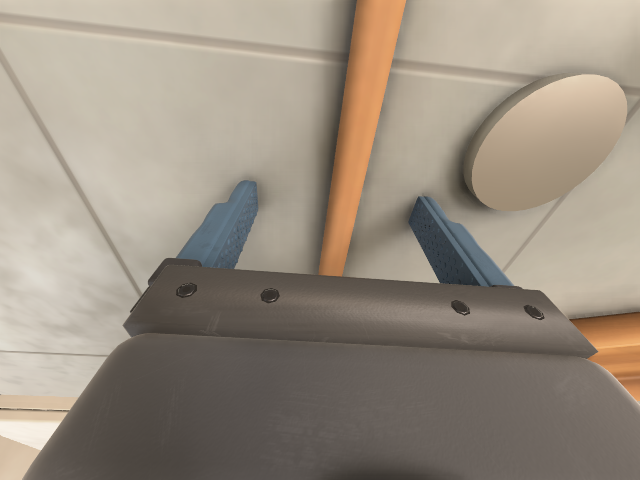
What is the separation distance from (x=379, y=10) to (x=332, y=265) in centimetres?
12.8

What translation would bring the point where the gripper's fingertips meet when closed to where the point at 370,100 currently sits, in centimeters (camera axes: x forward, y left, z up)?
(-4.8, -1.1, 3.7)

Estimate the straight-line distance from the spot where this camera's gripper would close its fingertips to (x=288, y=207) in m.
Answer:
0.03

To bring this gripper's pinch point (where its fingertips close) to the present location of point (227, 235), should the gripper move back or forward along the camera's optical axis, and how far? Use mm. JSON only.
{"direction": "back", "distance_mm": 52}

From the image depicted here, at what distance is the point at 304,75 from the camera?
0.11 m

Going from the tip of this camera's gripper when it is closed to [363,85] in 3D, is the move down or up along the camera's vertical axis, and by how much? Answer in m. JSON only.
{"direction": "up", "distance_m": 0.041}

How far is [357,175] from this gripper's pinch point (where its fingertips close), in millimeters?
30

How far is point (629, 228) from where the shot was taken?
6.40 inches

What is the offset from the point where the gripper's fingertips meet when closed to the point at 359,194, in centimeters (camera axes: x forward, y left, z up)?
(-1.8, -1.2, 0.2)

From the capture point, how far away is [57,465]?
0.03m

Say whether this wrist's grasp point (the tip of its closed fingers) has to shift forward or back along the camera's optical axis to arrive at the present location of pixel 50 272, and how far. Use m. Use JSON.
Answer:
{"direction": "forward", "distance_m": 0.041}

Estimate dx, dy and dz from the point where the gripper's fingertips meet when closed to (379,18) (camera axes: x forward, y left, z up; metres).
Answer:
(-0.064, -0.011, 0.057)

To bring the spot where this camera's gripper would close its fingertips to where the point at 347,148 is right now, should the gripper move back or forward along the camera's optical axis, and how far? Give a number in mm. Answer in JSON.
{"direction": "back", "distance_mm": 35}

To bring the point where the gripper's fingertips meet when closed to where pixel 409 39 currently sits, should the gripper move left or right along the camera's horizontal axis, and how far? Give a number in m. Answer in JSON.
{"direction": "right", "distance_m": 0.028}

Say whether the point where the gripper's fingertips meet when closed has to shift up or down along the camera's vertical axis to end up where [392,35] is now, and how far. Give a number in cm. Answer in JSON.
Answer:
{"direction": "up", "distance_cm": 5.4}

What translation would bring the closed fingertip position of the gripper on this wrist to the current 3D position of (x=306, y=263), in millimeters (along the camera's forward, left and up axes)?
(34, 21, -42)

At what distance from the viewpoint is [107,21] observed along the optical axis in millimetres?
98

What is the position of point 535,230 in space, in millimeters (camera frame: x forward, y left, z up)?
(164, -149, 7)
